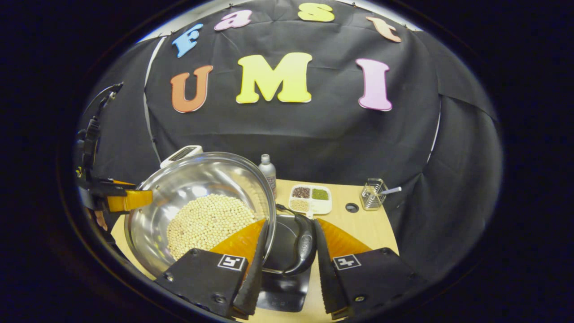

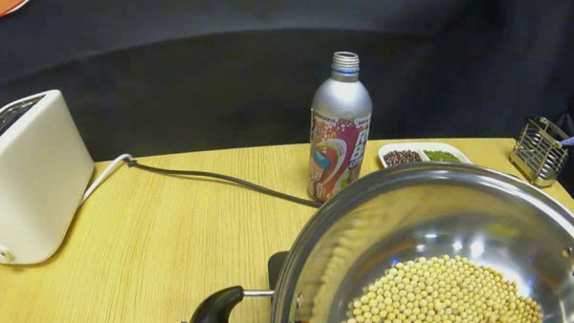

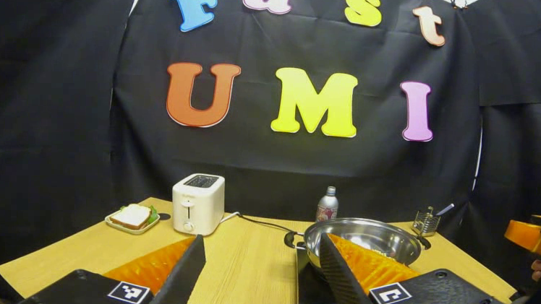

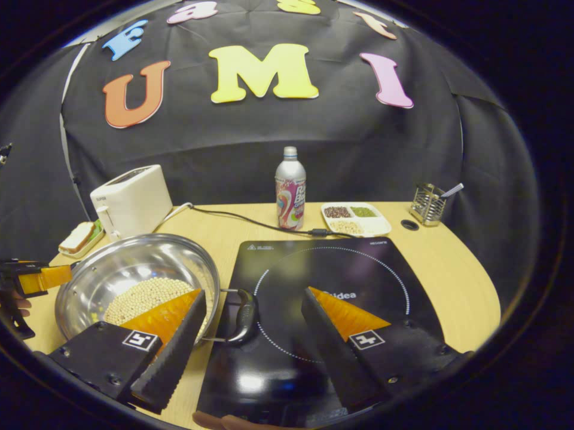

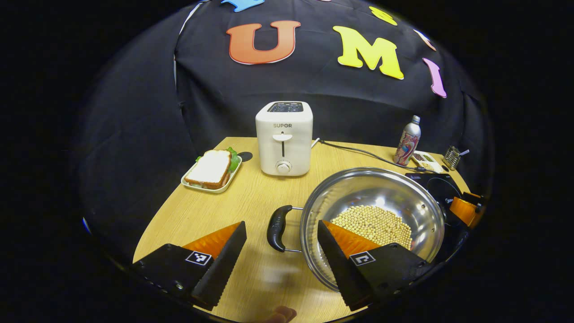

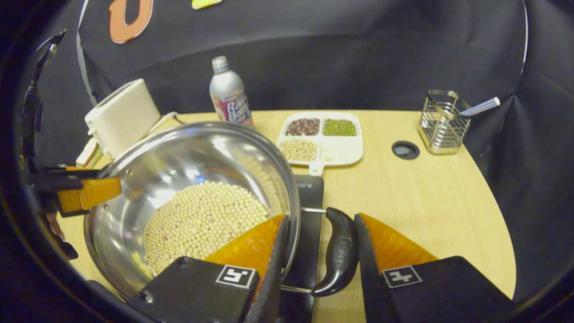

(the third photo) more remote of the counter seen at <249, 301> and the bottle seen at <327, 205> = bottle
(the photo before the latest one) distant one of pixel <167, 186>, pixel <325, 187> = pixel <167, 186>
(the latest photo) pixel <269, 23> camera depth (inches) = 17
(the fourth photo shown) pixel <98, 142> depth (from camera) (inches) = 17
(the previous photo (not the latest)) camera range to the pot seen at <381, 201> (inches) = 9
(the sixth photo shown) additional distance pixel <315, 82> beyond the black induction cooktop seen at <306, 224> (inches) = 13
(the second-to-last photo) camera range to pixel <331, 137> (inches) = 23
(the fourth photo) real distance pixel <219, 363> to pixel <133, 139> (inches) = 31
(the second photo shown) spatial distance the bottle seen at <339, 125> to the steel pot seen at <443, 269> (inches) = 7
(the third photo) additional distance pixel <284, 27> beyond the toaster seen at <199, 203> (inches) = 11
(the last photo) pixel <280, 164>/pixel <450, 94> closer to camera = pixel <280, 164>
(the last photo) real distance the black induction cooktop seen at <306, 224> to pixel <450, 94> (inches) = 15
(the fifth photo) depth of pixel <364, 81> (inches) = 17
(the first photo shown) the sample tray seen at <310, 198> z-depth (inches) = 21
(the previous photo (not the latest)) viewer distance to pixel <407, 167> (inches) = 13
